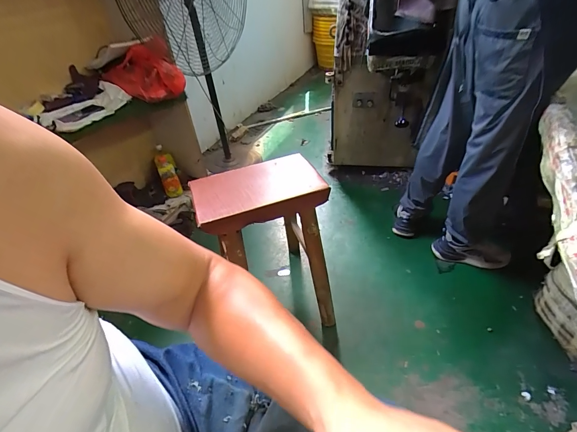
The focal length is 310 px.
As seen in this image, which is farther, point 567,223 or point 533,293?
point 533,293

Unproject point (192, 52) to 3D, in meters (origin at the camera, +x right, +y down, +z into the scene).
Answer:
(-0.435, -0.741, 1.401)

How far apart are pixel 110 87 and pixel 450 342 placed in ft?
5.357

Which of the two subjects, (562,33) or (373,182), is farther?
(373,182)

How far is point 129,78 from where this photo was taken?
4.182 feet

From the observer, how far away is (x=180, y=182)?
1664 millimetres

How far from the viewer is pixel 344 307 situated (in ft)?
3.896

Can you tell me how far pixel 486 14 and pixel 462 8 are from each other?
8.8cm

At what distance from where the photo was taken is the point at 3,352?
0.567 feet

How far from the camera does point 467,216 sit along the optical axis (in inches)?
43.31

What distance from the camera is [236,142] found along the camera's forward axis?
234.1 cm

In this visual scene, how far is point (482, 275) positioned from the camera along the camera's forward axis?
122.8 cm

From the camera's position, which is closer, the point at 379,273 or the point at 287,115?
the point at 379,273

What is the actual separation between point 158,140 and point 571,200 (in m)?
1.734

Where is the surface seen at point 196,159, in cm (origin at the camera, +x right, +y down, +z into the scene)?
(-50.2, -30.9, 168.4)

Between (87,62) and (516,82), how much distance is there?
5.196 ft

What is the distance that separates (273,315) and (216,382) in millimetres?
192

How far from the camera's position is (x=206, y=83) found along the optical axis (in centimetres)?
171.4

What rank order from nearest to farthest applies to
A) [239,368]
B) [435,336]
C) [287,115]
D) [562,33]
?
[239,368] < [562,33] < [435,336] < [287,115]

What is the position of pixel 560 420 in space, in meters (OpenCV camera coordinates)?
(0.735, 0.555, 0.837)

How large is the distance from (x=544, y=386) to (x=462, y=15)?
1.106 meters

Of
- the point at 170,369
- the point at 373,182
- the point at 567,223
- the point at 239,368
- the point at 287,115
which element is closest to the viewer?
the point at 239,368

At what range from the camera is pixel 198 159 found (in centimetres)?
167.9
